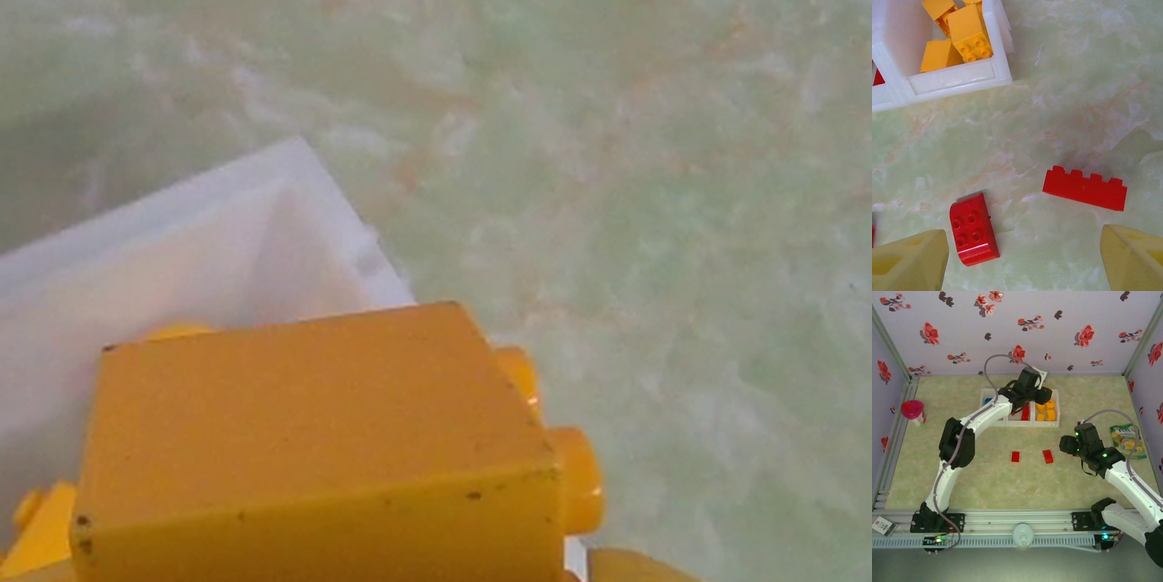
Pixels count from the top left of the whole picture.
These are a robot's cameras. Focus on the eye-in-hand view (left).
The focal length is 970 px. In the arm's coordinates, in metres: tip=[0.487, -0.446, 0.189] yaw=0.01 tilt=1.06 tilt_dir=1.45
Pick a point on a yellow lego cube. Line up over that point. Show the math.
Yellow lego cube: pixel (319, 556)
Going straight down, the gripper lands at: (349, 546)
Gap right in the image ≈ -0.007 m
Gap up in the image ≈ -0.006 m
Image right, in the arm's axes = (cos(yaw), sin(yaw)) = (cos(0.01), sin(0.01)) = (1.000, 0.010)
Image up, in the arm's axes = (-sin(yaw), cos(yaw)) = (-0.010, 1.000)
Move = gap right × image right + gap up × image up = -0.007 × (1.000, 0.010) + (-0.006) × (-0.010, 1.000) = (-0.007, -0.006) m
Target = tip + move = (0.487, -0.446) + (-0.007, -0.006) = (0.480, -0.452) m
Length of the move = √((-0.007)² + (-0.006)²) = 0.009 m
Lined up already (within 0.02 m)? 0.009 < 0.02, so yes
